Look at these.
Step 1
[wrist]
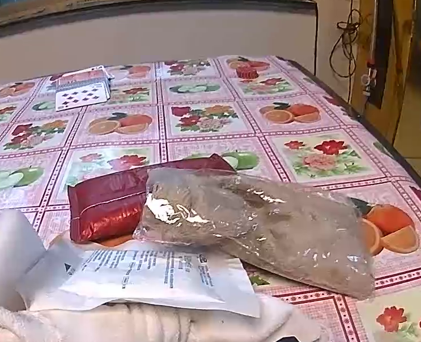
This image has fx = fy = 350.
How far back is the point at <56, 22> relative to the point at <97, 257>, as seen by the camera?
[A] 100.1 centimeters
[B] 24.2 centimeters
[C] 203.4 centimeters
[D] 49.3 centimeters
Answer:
A
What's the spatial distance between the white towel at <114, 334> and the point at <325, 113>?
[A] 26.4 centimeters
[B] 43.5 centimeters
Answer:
B
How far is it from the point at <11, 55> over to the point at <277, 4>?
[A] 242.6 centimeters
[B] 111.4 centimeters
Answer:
B
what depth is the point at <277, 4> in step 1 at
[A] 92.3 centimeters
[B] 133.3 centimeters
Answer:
B
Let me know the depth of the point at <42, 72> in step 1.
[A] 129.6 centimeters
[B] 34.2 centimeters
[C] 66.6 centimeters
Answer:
A
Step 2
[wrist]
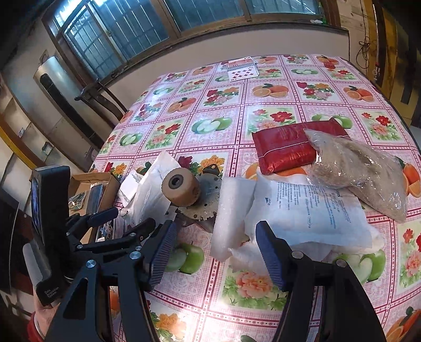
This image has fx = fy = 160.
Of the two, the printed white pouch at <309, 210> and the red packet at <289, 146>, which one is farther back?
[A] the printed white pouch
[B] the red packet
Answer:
B
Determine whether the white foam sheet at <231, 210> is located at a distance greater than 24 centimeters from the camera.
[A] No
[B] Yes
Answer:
A
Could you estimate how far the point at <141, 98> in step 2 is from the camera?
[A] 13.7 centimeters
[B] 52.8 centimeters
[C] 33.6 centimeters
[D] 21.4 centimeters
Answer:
B
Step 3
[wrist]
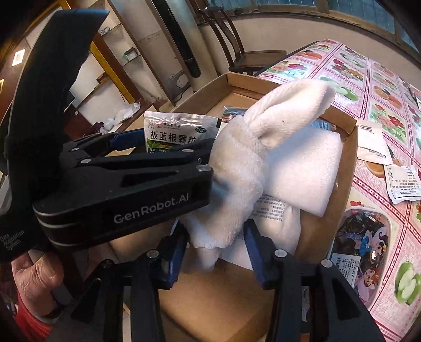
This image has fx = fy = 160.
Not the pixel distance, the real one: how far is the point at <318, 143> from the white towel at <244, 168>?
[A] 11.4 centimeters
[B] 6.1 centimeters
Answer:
B
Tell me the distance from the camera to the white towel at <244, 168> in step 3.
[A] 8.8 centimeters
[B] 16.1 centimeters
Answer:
A
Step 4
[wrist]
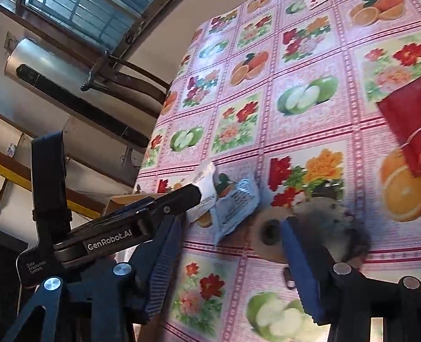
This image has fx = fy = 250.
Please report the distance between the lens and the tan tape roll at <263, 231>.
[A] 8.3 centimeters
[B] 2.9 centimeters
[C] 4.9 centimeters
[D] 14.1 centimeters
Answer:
D
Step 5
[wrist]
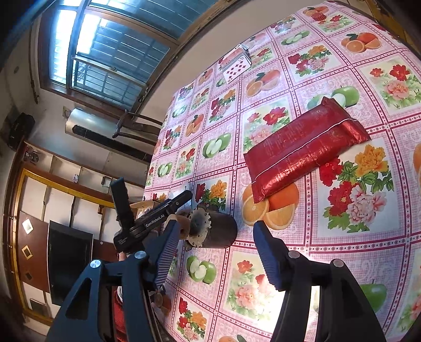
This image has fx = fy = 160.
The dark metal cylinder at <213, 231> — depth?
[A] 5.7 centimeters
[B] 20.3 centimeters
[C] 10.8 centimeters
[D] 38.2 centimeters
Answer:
B
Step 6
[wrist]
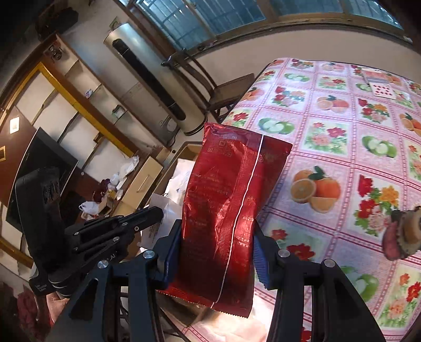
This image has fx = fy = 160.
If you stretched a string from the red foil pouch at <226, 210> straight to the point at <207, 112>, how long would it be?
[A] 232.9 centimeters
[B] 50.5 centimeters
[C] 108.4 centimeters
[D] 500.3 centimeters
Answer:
A
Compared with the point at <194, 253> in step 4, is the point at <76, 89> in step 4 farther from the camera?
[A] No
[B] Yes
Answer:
B
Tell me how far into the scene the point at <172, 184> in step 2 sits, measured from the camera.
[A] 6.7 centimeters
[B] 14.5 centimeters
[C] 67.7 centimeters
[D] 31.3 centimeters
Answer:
B
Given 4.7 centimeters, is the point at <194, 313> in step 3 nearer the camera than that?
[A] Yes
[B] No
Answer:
B
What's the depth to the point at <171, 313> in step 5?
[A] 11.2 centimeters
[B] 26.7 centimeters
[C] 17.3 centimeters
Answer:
B
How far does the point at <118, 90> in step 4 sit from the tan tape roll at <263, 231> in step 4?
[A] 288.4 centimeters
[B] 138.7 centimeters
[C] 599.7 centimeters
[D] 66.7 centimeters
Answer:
B
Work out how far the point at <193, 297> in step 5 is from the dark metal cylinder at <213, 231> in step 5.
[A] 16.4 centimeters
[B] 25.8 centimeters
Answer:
A
